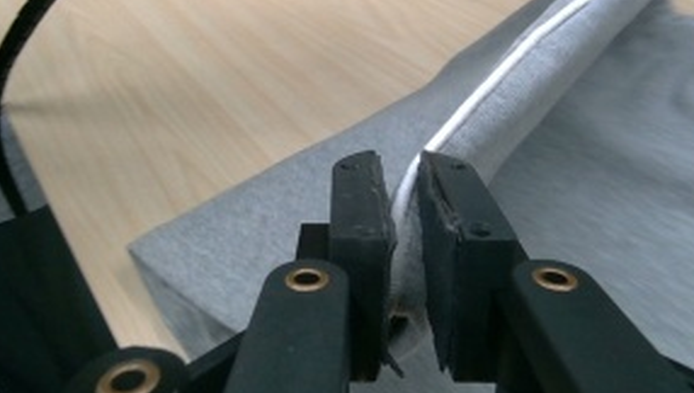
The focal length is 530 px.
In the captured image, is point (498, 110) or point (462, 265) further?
point (498, 110)

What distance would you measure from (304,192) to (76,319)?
0.474 feet

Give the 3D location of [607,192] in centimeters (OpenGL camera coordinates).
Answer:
(13.0, 0.2, -26.1)

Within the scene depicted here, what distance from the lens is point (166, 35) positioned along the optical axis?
369mm

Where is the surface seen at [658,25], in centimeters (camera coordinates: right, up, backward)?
(21.1, 11.5, -34.5)

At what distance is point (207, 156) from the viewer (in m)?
0.289

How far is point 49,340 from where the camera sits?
0.281m

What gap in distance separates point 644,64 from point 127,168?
1.032 feet

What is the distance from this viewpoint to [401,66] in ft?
1.113

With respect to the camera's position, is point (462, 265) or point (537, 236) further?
point (537, 236)

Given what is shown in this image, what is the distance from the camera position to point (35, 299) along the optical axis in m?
0.293

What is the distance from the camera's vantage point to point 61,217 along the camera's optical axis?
0.263m

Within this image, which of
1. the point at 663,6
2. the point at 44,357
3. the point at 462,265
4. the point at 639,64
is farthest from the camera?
the point at 663,6

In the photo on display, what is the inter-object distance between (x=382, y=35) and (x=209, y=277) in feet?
0.725

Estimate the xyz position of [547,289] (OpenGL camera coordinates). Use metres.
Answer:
(0.025, -0.012, -0.067)

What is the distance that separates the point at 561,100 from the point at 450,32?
0.103 metres

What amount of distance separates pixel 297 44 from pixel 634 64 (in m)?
0.219

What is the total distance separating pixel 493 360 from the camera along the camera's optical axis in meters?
0.077

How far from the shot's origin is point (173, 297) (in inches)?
8.90

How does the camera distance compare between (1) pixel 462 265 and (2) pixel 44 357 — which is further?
(2) pixel 44 357

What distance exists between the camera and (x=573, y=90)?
1.007 feet

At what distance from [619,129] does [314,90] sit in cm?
17.7

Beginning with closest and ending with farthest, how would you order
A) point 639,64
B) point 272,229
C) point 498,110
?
point 498,110, point 272,229, point 639,64
